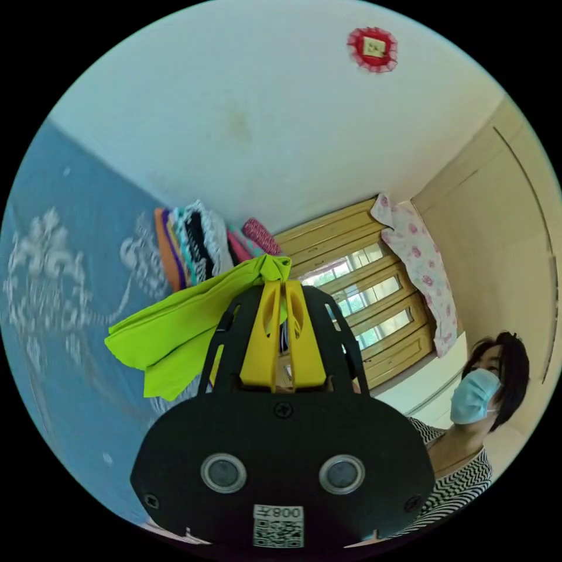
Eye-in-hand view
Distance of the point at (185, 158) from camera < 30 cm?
nope
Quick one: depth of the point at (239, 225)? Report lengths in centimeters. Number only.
157
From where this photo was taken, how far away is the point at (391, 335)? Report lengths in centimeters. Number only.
180
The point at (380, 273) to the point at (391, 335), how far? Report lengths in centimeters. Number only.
82
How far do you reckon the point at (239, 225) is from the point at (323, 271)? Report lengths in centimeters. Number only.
113
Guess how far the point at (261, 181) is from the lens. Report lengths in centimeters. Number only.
112
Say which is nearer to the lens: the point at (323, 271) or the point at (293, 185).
point at (293, 185)
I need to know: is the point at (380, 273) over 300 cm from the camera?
nope
